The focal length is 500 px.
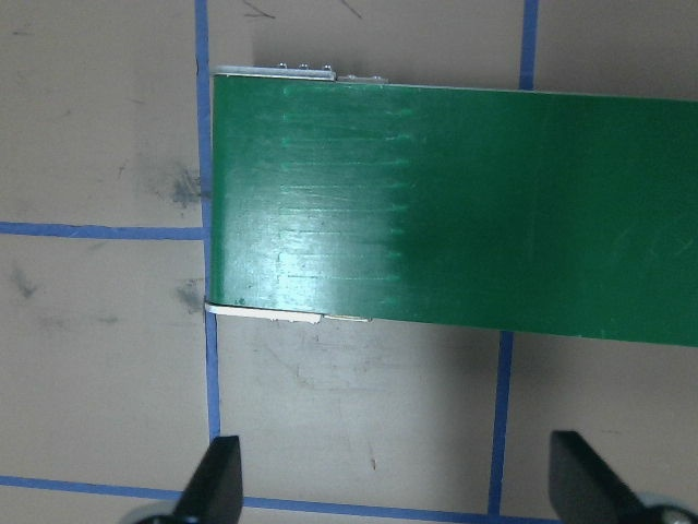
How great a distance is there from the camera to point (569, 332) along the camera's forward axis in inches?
12.69

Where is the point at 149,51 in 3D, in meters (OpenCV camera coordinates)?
(-0.157, -0.161, 0.388)

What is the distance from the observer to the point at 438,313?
0.328m

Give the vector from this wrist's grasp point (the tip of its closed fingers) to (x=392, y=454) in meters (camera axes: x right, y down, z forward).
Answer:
(0.020, 0.104, 0.264)

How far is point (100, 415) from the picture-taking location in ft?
1.456

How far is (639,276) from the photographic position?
0.316 meters

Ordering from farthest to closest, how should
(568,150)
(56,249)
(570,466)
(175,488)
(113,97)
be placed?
(175,488) > (56,249) > (113,97) > (568,150) > (570,466)

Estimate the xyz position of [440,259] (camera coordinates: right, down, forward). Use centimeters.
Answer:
(5.5, -0.1, 32.4)

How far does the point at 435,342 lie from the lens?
15.93 inches

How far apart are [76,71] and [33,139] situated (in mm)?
67

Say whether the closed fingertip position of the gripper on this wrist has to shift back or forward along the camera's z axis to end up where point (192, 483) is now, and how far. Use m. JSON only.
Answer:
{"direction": "back", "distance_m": 0.041}

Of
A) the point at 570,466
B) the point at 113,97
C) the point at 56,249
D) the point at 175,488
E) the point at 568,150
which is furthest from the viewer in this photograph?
the point at 175,488

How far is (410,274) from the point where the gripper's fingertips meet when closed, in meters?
0.176

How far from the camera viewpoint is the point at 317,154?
32.1cm

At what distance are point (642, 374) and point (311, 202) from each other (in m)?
0.291

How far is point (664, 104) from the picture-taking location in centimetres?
30.2

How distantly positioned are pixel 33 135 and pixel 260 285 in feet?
0.790

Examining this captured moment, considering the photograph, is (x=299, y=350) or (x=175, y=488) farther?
(x=175, y=488)

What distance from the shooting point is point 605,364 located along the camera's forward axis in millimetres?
395

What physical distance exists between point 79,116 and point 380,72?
0.792 feet

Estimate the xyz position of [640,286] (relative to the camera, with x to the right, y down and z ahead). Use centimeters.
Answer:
(18.0, 1.6, 31.7)

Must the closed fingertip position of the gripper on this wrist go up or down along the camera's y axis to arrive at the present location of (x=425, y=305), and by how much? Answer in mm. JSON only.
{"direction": "up", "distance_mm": 30}

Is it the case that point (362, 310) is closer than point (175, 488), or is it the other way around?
point (362, 310)

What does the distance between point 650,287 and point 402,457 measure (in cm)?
23.4

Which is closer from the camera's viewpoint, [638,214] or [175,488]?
[638,214]

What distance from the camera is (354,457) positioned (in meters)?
0.428

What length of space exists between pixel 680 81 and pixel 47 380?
0.560 metres
